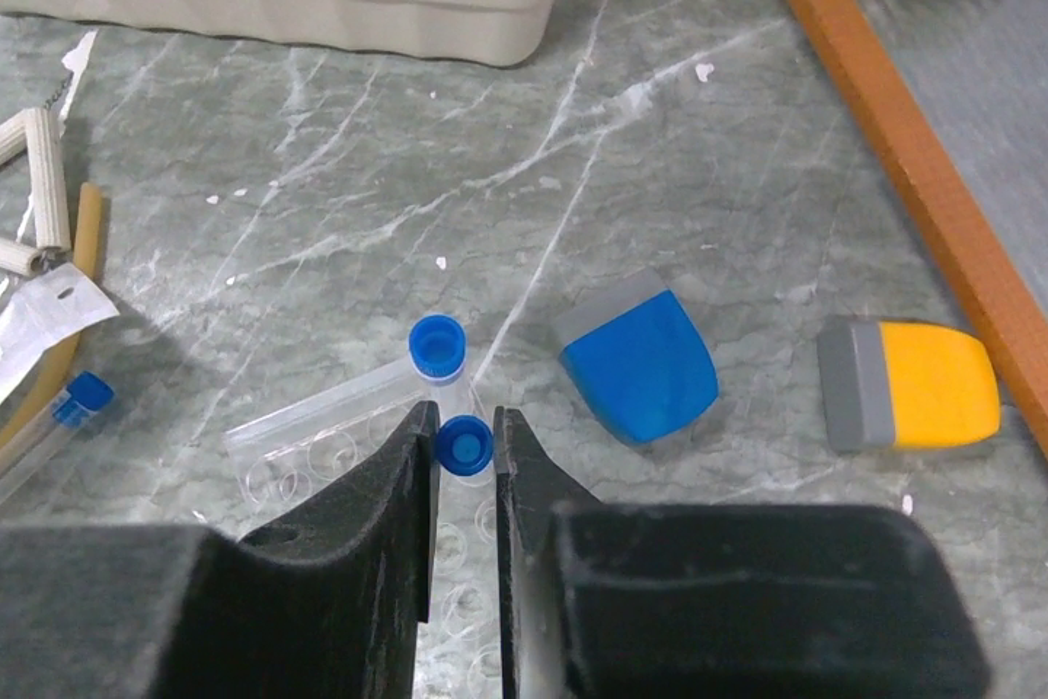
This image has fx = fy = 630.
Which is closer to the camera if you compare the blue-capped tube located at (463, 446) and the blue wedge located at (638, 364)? the blue-capped tube
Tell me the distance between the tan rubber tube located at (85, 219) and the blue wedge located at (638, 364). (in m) 0.210 metres
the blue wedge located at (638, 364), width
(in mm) 46 millimetres
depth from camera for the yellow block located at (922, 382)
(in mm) 210 millimetres
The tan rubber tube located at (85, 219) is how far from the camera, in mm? 235 millimetres
